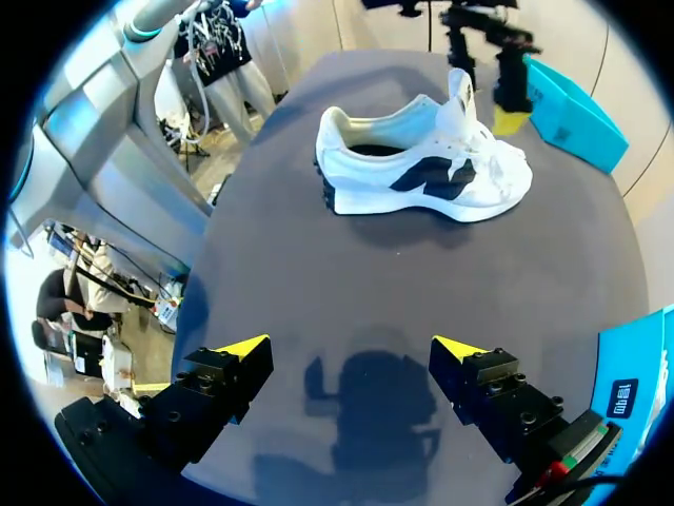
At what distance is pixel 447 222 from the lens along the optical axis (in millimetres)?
256

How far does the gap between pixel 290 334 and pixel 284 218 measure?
154 mm

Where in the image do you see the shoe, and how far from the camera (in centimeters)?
[421, 170], 20.3 centimeters

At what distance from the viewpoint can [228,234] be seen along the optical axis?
0.974 feet

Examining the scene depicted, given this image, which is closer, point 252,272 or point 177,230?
point 252,272

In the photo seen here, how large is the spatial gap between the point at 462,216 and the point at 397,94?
0.35 m

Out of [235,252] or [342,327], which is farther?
[235,252]

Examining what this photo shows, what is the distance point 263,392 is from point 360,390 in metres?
0.11

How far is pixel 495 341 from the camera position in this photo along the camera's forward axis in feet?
0.64

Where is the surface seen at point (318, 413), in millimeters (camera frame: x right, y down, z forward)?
(-35, 164, 193)

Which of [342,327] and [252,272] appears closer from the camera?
[342,327]

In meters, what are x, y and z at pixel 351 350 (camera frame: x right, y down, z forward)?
(-0.001, 0.095, 0.217)

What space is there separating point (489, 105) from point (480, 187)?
360 mm

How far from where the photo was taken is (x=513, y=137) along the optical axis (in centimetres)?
30.7

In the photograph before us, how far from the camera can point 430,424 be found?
0.17 metres

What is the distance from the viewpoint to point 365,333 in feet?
0.73

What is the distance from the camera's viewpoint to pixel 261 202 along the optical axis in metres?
0.31

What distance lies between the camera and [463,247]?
0.24m
